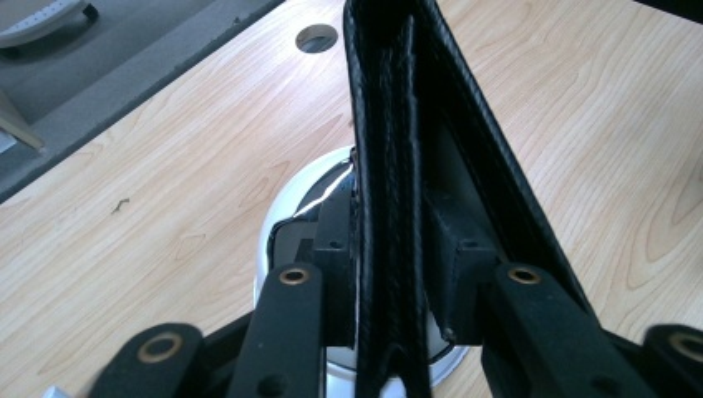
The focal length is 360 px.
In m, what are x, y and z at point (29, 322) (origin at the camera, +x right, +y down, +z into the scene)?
(-0.266, 0.102, 0.295)

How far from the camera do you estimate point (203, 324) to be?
0.277 m

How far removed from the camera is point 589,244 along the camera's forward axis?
0.889 feet

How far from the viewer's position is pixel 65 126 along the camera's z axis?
1170 millimetres

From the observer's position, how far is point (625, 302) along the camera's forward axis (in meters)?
0.250

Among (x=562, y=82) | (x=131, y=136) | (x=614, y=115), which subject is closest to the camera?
(x=614, y=115)

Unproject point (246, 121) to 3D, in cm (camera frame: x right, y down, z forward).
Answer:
(-10.7, -7.8, 36.4)

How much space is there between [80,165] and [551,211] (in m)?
0.445

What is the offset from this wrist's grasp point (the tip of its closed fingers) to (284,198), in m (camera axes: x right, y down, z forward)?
(-0.045, -0.008, 0.077)

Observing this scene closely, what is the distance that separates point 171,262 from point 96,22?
158.1 cm

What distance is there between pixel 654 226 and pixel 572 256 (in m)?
0.068

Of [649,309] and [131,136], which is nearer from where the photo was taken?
[649,309]

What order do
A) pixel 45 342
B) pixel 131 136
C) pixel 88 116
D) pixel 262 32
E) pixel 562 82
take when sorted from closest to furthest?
pixel 45 342
pixel 562 82
pixel 131 136
pixel 262 32
pixel 88 116

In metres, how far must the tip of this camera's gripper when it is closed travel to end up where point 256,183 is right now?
0.238

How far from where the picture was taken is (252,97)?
37.8 centimetres

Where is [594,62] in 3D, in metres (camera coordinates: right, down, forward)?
(0.238, -0.135, 0.351)

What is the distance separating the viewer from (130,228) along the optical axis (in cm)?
32.5

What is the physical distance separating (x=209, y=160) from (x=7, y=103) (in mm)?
1387

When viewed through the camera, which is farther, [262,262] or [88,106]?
[88,106]

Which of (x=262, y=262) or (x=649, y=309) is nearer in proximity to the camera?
(x=262, y=262)

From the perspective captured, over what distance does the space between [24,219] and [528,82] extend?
1.651 feet

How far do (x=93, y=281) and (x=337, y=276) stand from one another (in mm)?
320

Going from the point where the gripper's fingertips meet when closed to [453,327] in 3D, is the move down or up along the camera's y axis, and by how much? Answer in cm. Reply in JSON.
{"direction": "down", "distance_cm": 2.1}

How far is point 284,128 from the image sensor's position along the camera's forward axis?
355mm

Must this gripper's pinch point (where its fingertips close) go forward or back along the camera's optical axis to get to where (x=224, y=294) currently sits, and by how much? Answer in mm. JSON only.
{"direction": "forward", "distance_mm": 173}

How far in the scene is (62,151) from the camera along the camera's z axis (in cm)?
112.6

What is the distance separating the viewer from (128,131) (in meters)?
0.375
